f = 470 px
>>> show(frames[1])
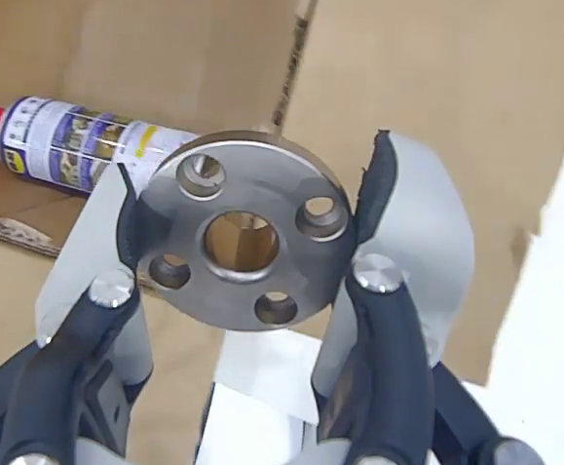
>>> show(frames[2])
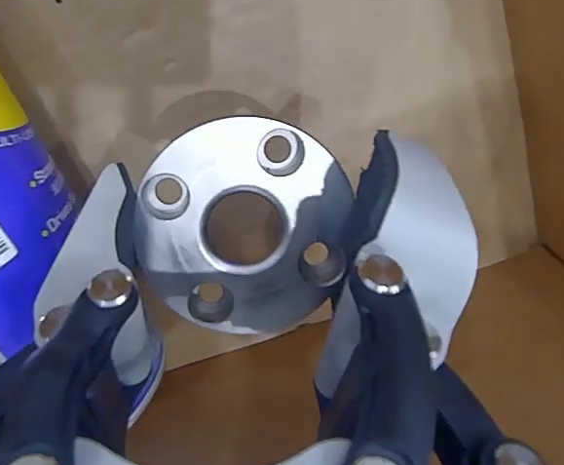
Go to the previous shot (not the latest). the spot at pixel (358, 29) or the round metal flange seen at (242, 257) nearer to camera The round metal flange seen at (242, 257)
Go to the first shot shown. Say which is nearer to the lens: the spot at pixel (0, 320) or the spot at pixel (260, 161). The spot at pixel (260, 161)
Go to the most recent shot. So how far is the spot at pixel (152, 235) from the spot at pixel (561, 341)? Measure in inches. About 6 inches
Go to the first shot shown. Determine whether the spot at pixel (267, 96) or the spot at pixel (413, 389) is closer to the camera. The spot at pixel (413, 389)
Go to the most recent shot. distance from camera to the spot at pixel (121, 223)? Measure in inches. About 4 inches
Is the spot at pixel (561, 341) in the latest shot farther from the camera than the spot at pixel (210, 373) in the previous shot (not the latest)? No
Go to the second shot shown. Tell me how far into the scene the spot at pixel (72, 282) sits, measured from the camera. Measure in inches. About 4 inches
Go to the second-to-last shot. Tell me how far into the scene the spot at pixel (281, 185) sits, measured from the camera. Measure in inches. About 4 inches
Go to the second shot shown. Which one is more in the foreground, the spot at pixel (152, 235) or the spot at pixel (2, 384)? The spot at pixel (2, 384)
